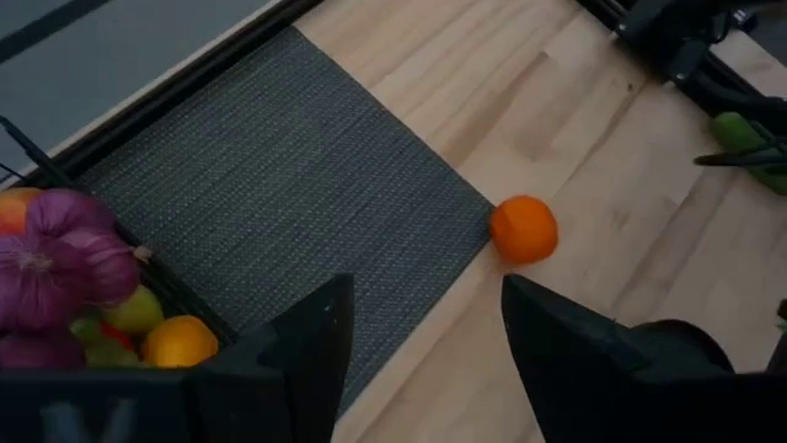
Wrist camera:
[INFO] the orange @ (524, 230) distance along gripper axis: 0.288 meters
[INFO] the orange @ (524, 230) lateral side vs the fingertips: Right
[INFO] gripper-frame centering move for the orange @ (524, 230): Right by 0.121 meters, down by 0.090 meters
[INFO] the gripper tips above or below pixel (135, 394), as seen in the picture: Above
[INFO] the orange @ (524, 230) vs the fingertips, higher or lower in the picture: Higher
